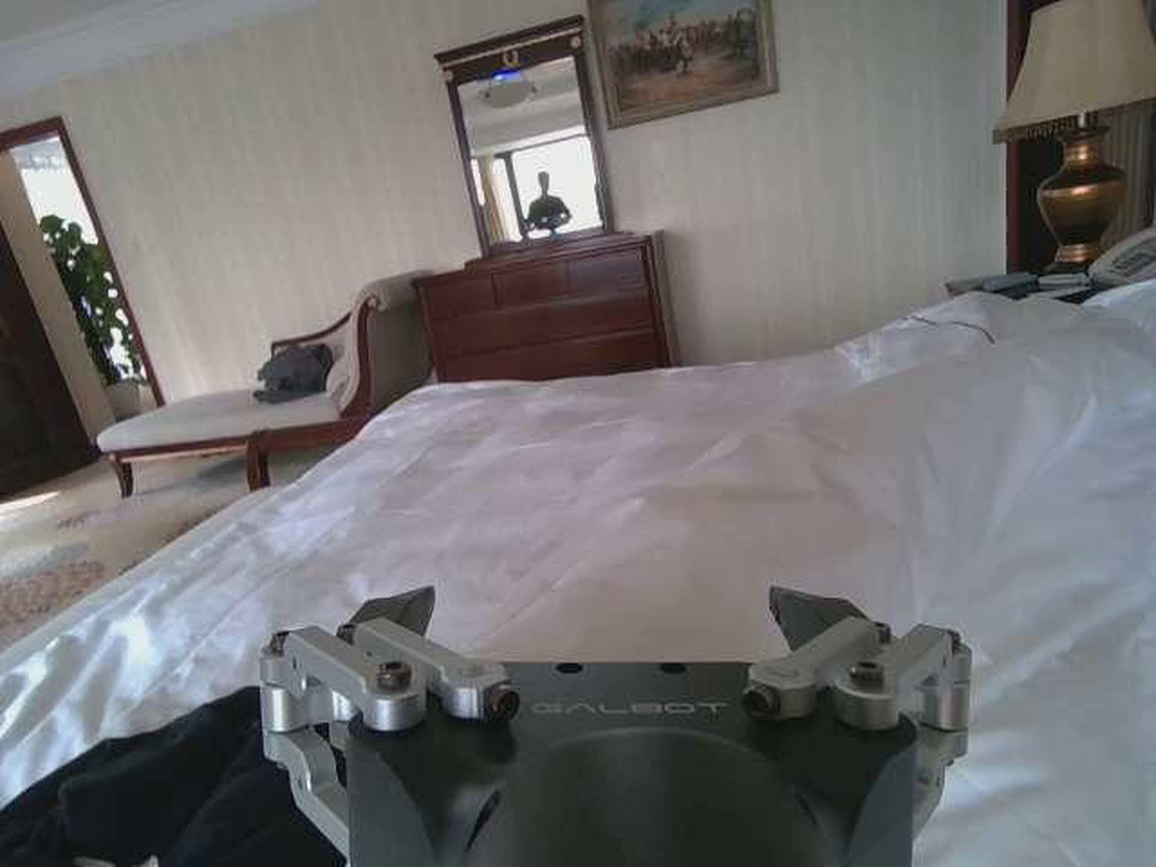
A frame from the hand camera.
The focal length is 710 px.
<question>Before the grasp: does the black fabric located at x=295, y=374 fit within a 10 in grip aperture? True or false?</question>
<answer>False.</answer>
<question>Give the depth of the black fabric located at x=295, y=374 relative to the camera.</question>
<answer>361 cm.</answer>
